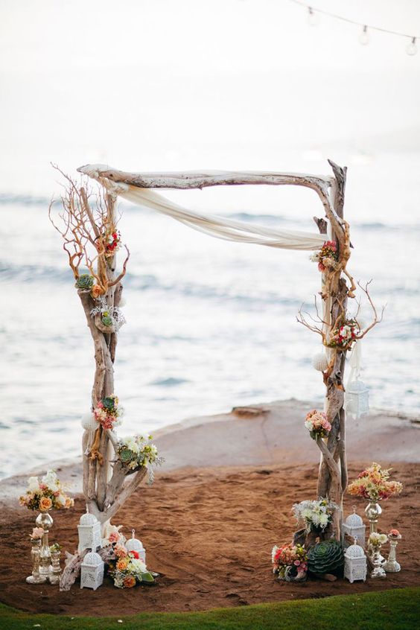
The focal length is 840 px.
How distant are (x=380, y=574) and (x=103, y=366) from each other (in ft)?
9.03

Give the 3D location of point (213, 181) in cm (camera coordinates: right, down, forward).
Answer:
(3, -107, 671)

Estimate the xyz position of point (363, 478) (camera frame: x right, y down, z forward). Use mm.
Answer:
(1253, 1338, 6848)

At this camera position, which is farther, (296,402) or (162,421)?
(162,421)

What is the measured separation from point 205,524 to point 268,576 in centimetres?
155

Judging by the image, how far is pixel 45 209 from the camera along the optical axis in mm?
25062

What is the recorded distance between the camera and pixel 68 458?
10125mm

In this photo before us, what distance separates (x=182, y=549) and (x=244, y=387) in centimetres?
917

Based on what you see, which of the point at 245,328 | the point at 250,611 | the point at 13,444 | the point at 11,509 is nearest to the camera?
the point at 250,611

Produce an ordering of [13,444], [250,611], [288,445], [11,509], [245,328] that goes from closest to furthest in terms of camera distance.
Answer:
[250,611]
[11,509]
[288,445]
[13,444]
[245,328]

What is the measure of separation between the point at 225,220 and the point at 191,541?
3.03 meters

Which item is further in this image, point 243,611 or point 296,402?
point 296,402

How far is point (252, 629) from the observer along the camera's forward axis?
5.62 m

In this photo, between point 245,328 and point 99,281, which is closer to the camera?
point 99,281

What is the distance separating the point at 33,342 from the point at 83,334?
136 centimetres

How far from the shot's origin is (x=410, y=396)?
50.3ft

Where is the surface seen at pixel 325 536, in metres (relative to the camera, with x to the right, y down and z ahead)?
(0.93, 1.78, 6.74)

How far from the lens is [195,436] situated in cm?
1092

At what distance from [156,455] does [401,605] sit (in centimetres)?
218

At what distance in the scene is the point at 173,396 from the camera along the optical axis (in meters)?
15.8

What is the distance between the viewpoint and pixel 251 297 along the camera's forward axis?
2198cm

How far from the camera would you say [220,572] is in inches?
272

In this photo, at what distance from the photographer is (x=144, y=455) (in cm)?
666
